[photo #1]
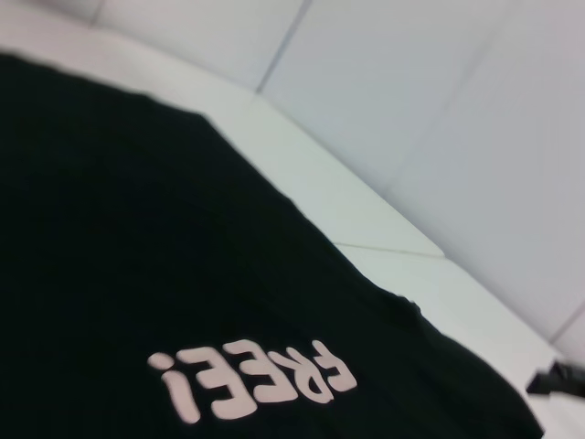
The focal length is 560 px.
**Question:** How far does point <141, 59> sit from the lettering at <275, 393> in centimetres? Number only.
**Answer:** 67

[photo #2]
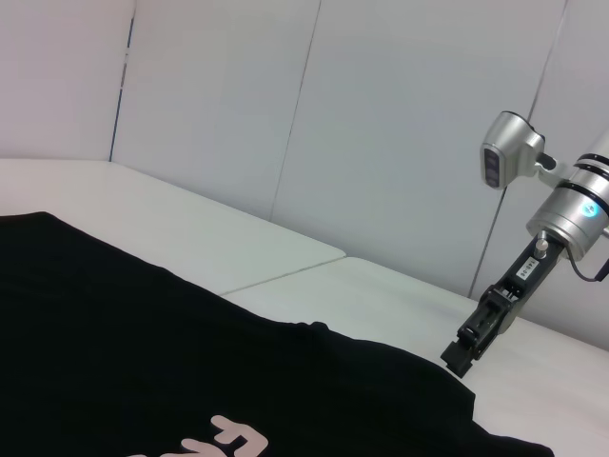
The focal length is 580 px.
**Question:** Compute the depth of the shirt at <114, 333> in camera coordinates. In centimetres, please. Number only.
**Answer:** 49

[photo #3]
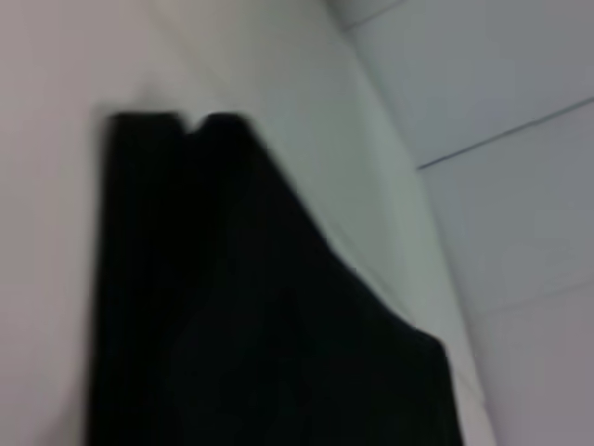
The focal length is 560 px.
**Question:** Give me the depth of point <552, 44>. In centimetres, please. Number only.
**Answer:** 103

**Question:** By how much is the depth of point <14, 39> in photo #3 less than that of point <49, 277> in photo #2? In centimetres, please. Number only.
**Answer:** 32

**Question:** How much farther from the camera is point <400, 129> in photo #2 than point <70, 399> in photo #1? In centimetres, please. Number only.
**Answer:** 63

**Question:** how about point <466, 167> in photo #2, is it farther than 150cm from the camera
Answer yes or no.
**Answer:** No

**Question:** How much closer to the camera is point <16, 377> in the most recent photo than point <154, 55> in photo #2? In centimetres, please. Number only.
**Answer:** 87

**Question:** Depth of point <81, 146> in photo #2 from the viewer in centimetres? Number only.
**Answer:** 106

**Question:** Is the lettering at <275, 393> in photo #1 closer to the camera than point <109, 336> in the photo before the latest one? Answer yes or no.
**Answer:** Yes

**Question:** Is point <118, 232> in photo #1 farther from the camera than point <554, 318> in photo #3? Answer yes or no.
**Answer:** No

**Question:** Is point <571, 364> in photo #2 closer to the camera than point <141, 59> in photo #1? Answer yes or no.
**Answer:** Yes

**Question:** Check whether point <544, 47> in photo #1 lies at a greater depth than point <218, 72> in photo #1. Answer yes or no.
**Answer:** No

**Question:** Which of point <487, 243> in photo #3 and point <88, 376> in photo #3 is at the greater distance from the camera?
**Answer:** point <487, 243> in photo #3

